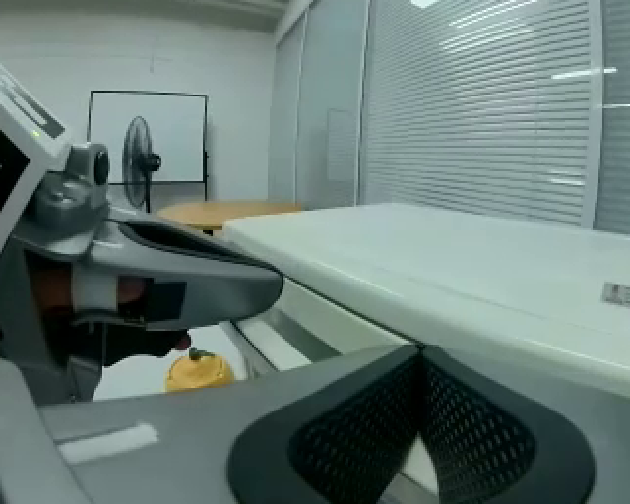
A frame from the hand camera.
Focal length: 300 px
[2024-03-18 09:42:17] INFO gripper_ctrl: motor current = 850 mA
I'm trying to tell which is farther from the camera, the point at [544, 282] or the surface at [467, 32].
The surface at [467, 32].
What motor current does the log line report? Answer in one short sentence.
The log line reports a motor current of 850 mA.
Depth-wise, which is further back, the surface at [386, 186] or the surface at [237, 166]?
My answer is the surface at [237, 166].
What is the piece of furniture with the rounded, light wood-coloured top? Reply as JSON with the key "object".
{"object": "table"}
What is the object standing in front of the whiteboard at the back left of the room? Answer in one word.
Fan
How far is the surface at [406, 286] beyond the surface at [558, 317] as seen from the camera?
I'd say 4.4 cm.
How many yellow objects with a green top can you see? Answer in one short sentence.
You can see one yellow object with a green top.
